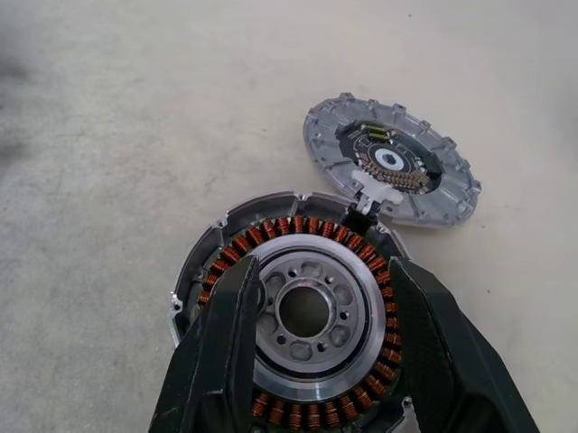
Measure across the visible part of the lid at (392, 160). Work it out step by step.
True span ≈ 7.9 cm
Opposite edges: (306, 115), (476, 204)
Apparent span = √((476 - 306)² + (204 - 115)²) = 192 px
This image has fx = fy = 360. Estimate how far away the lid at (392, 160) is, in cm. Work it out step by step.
Distance = focal length × true span / apparent span = 360 × 7.9 / 192 = 14.8 cm
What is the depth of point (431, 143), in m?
0.166
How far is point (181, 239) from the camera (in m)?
0.135
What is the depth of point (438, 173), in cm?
15.5
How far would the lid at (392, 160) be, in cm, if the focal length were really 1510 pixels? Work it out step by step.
Distance = focal length × true span / apparent span = 1510 × 7.9 / 192 = 62.1 cm
